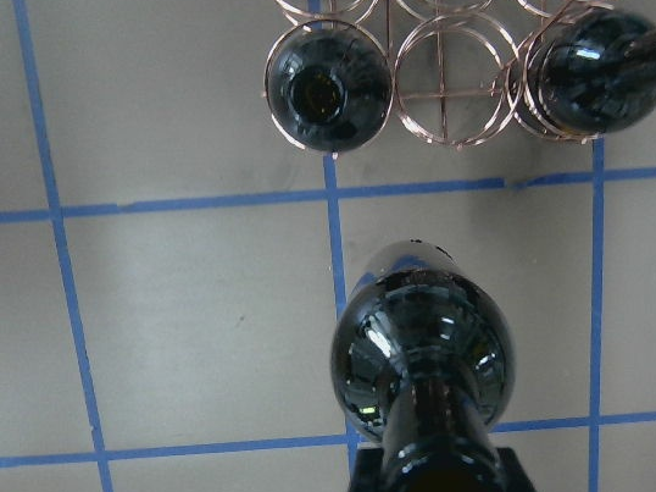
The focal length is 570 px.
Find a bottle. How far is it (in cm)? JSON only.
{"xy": [421, 357], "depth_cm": 19.1}
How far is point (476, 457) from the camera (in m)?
0.13
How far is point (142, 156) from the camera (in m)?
0.49
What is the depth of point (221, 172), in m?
0.49
